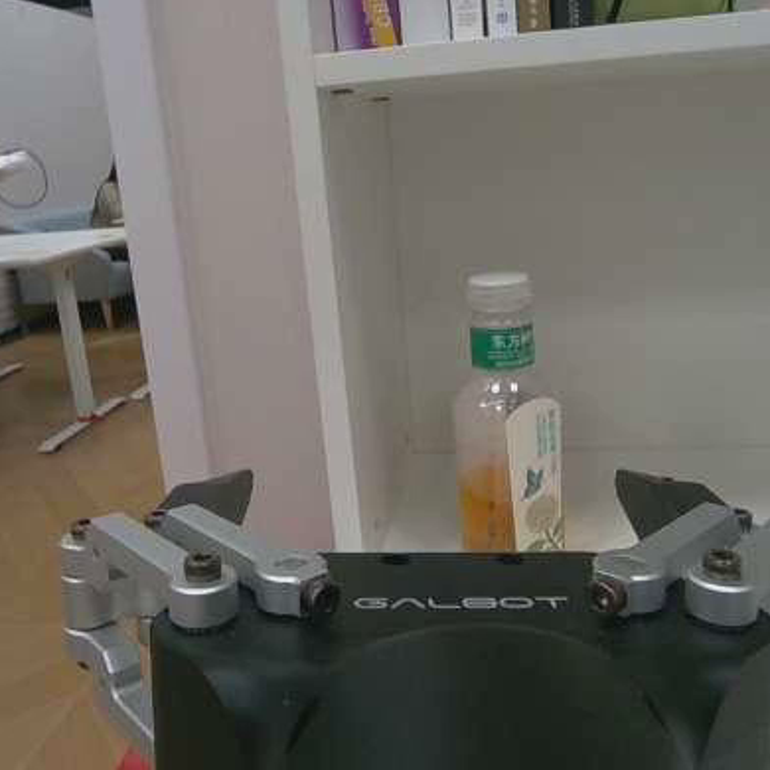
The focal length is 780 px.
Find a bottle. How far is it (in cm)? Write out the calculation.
Location: (504, 419)
Endpoints: (454, 414), (556, 410)
Apparent size = √((556 - 454)² + (414 - 410)²) = 102 px
Real size ≈ 6.6 cm
Depth = focal length · real size / apparent size = 780 · 6.6 / 102 = 50.5 cm
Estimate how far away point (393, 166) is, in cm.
68.5
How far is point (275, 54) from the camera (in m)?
0.695
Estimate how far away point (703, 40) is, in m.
0.408
